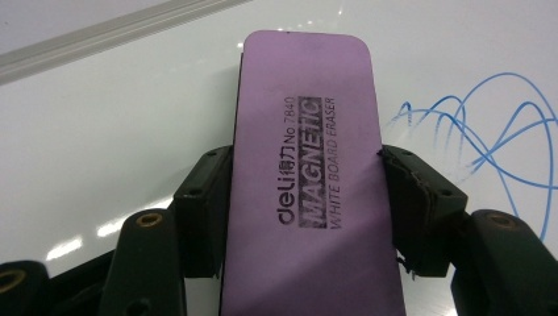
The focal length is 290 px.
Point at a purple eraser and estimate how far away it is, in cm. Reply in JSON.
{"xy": [311, 265], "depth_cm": 7.4}
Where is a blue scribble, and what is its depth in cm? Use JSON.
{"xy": [456, 116], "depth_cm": 13.7}
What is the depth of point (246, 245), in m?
0.075
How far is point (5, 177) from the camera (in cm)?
11.8
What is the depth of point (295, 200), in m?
0.080
